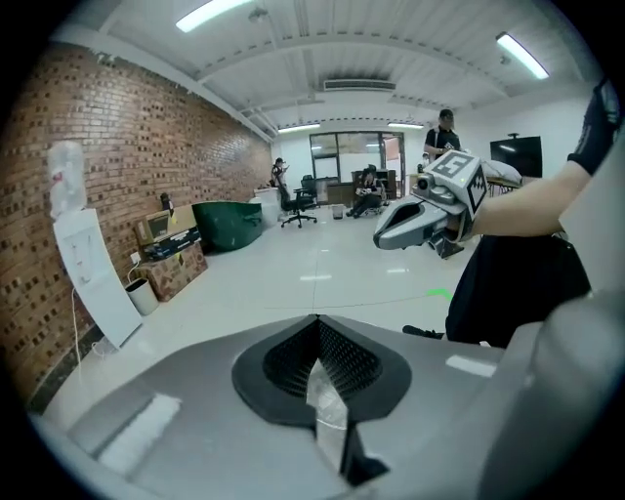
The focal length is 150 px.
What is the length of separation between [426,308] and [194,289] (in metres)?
1.712

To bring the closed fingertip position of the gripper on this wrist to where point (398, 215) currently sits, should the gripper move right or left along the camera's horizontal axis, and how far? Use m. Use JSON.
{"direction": "right", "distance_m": 0.131}

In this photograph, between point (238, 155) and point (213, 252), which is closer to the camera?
point (213, 252)

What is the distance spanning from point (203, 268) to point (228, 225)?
601 mm

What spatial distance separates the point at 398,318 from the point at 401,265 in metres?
0.589

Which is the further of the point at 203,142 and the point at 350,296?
the point at 203,142

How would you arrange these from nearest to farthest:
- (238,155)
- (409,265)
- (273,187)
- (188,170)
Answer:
(409,265)
(188,170)
(238,155)
(273,187)

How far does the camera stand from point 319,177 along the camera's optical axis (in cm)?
490.9

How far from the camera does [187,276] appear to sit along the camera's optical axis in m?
1.135

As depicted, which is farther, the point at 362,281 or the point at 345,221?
the point at 345,221

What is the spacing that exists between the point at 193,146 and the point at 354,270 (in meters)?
2.629

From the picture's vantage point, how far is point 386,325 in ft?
2.086

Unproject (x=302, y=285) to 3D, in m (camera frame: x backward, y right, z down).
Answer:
(-1.030, -0.092, 0.287)

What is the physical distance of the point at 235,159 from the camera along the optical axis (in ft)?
8.480

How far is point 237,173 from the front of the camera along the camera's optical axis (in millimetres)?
2693

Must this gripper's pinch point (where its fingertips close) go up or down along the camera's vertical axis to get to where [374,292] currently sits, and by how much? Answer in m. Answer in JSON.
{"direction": "down", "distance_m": 0.244}

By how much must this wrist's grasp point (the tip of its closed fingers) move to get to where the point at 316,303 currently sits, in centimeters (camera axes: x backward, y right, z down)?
(-74.1, 0.3, 29.4)

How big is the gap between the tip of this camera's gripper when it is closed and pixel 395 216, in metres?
0.196

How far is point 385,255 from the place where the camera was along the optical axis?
1.317 meters

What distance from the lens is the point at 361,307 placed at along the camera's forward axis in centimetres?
77.6

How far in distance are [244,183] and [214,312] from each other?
297.0cm

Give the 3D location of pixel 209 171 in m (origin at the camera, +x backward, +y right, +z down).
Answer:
(-1.898, -1.675, -1.180)

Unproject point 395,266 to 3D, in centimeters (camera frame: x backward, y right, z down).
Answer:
(-112.3, 66.8, 17.0)

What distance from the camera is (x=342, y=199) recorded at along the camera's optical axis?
414.5 cm

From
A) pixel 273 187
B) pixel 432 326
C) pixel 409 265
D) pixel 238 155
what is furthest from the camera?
pixel 273 187

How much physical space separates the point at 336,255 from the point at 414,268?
0.711m

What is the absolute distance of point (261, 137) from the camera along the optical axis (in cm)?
372.6
